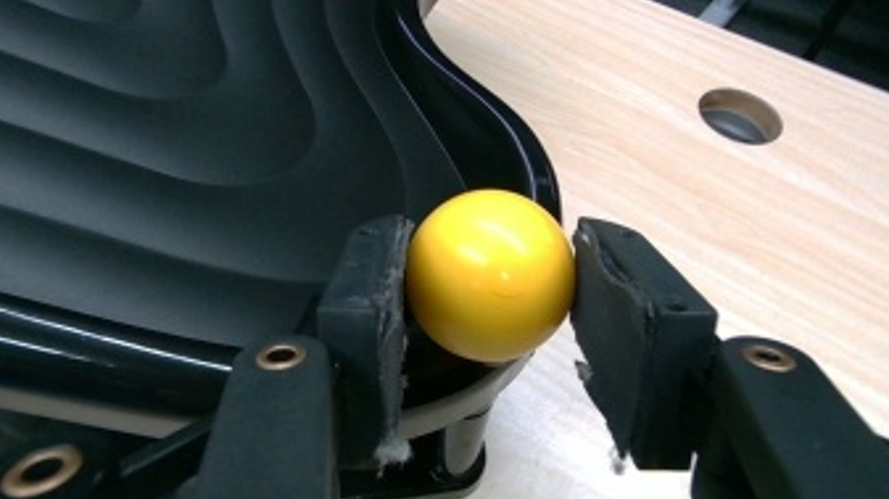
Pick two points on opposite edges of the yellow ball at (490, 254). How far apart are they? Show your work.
Actual span ≈ 3.0 cm
Endpoints: (490, 188), (490, 363)
Span in pixels = 363 − 188 = 175 px
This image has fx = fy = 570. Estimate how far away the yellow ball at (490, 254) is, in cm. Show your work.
Depth = focal length × actual span / span in pixels = 570 × 3.0 / 175 = 9.8 cm
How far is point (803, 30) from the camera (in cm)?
149.1
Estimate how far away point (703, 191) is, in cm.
30.7
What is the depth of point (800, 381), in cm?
6.5
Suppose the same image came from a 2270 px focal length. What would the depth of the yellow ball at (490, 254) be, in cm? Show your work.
Depth = focal length × actual span / span in pixels = 2270 × 3.0 / 175 = 38.9 cm
